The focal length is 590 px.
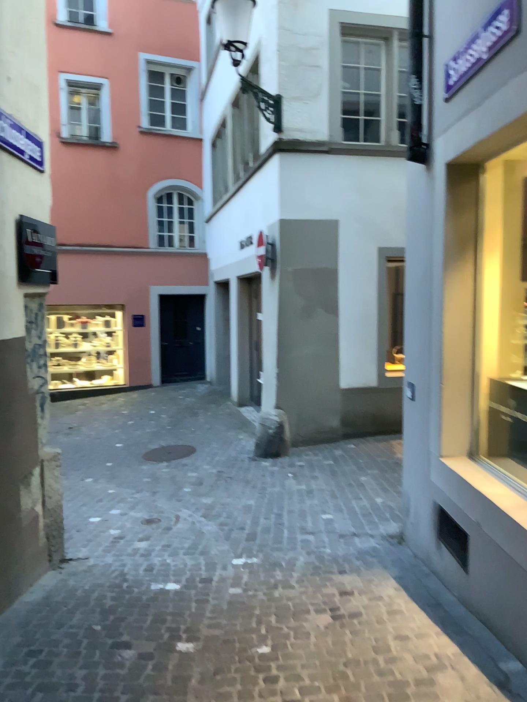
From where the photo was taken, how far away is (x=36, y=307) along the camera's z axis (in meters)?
3.85

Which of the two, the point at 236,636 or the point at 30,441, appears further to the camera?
the point at 30,441

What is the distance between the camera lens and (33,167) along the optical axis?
3623 millimetres

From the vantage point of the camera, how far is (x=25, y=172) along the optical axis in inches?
141

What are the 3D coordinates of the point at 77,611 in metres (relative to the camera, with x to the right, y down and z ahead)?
(-0.99, 1.43, 3.12)

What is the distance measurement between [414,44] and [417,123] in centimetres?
49

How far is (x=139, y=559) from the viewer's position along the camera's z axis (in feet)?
13.2

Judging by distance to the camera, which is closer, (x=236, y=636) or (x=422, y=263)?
(x=236, y=636)

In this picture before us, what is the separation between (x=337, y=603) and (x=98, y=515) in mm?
2512

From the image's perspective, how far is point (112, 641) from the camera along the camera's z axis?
9.14 ft

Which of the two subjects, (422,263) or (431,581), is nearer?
(431,581)

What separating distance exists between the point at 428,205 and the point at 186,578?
274 centimetres

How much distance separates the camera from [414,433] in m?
3.94

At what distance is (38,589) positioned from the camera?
3430 millimetres

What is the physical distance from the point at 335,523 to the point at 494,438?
5.40ft

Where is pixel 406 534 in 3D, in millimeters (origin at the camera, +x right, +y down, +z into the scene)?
(1004, 1337, 4102)

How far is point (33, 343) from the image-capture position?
3836 millimetres

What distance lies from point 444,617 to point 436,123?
8.70ft

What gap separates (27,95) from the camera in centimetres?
345

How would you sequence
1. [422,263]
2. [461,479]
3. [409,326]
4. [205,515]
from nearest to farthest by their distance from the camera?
1. [461,479]
2. [422,263]
3. [409,326]
4. [205,515]

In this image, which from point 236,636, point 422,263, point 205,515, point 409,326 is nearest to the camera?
point 236,636

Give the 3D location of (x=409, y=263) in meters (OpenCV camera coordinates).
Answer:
(0.98, -0.54, 3.94)

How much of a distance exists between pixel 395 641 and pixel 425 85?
3.12m
